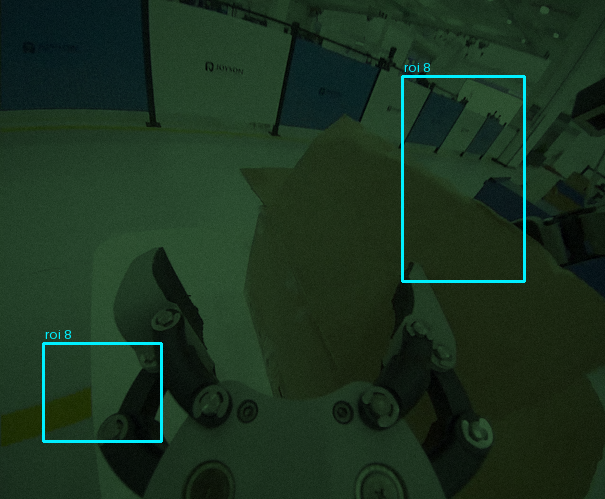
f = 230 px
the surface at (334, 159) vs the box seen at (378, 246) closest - the box seen at (378, 246)
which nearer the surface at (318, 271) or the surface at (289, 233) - the surface at (318, 271)
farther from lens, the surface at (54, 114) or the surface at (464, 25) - the surface at (464, 25)
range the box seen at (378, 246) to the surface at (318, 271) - 50 millimeters
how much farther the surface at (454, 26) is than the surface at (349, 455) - 4320 millimeters
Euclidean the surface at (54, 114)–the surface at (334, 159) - 2943 millimeters
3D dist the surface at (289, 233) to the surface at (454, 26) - 7329 millimeters
